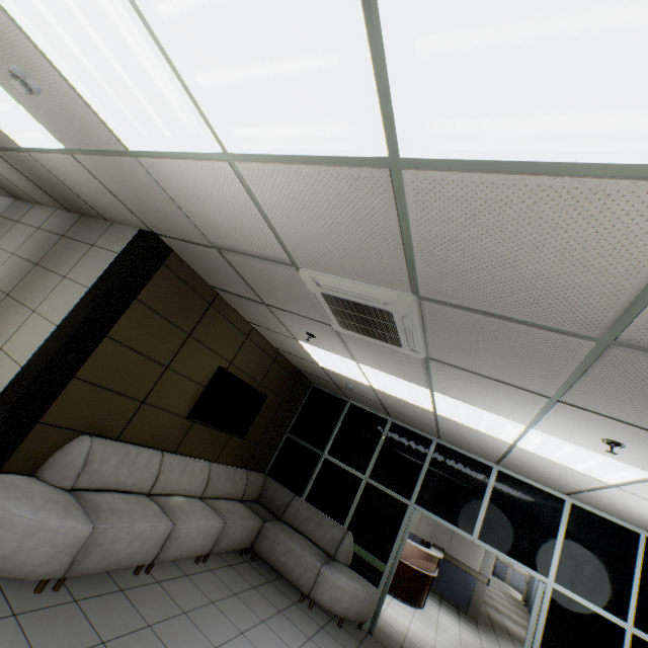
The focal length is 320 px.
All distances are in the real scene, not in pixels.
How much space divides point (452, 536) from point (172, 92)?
41.4ft

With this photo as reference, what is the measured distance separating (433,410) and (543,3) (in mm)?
4414

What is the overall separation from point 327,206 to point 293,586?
20.3 feet

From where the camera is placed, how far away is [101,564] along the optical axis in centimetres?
317

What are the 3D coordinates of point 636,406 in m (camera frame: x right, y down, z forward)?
(1.96, 0.52, 2.04)

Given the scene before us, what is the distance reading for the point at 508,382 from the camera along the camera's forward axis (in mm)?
2602

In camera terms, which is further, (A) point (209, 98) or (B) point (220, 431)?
(B) point (220, 431)

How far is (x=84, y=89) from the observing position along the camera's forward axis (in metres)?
1.91

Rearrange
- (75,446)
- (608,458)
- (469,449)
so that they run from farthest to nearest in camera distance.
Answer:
(469,449)
(75,446)
(608,458)

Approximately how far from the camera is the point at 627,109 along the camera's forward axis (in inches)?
33.5

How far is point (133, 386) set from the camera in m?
3.89

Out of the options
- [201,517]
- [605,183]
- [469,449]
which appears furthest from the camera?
[469,449]

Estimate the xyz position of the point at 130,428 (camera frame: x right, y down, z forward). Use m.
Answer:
(-2.40, 1.30, 4.02)

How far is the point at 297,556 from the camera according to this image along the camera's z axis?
527 centimetres

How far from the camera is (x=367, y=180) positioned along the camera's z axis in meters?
1.48

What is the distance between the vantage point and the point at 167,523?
3.79m

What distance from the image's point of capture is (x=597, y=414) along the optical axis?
7.77 feet

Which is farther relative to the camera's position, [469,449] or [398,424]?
[398,424]

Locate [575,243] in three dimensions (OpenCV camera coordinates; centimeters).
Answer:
(98, -31, 126)

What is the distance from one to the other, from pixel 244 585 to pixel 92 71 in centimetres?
585

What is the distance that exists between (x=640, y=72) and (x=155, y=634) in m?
4.77

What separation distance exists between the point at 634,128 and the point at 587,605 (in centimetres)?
654

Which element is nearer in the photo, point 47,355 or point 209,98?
point 209,98
